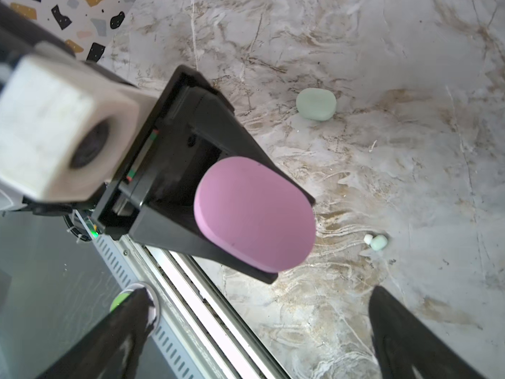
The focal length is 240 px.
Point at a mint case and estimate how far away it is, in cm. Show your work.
Pixel: (315, 104)
Edges: (296, 101), (336, 107)
Size in pixels = √((336 − 296)² + (107 − 101)²) = 40 px
Physical size ≈ 5.9 cm
Distance from the camera = focal length × physical size ÷ size in pixels = 240 × 5.9 ÷ 40 = 35.4 cm
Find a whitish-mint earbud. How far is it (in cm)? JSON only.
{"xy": [376, 241], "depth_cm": 31.0}
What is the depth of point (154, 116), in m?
0.135
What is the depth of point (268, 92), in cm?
41.1
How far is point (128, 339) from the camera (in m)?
0.079
